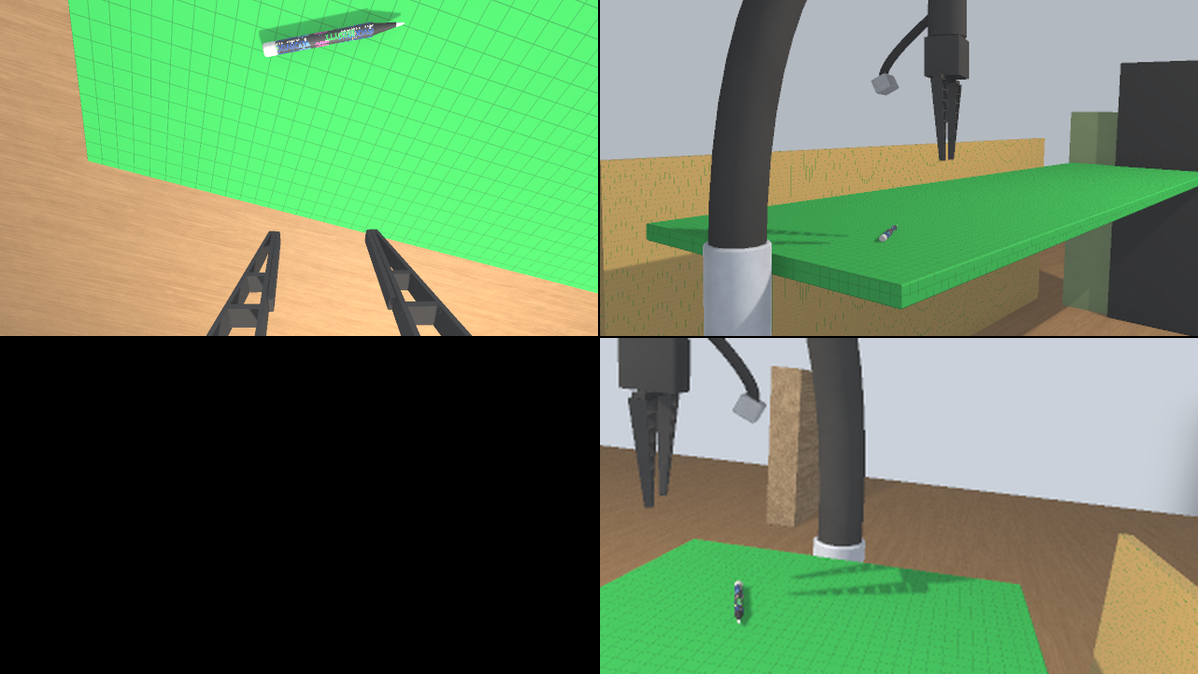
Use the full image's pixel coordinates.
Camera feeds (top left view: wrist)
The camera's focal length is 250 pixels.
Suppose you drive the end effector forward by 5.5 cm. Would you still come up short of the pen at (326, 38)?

Yes.

